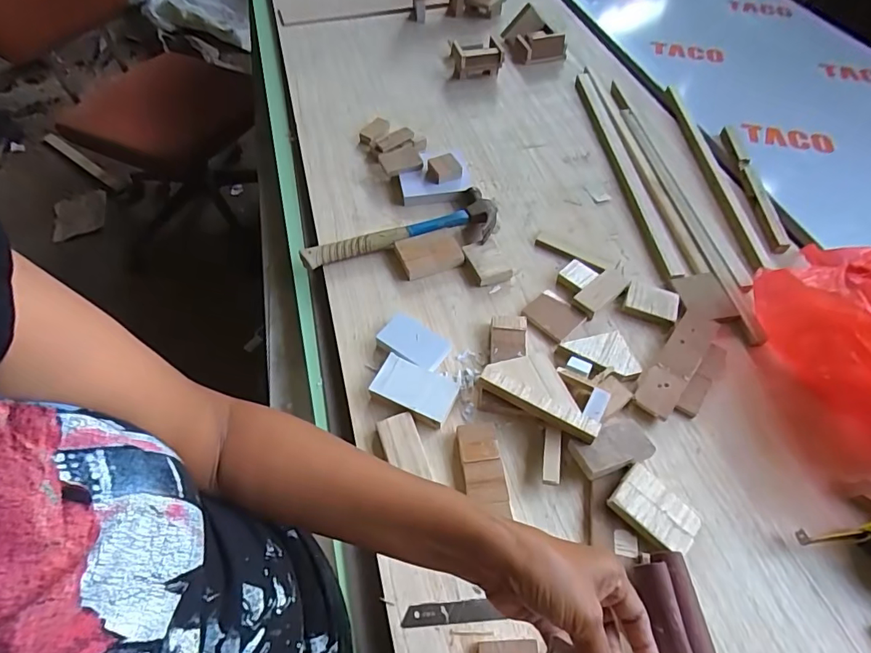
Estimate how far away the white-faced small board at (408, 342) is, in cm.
58.2
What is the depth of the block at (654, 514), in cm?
46.9
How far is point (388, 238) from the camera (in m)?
0.669
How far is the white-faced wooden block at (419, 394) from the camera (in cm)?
54.1
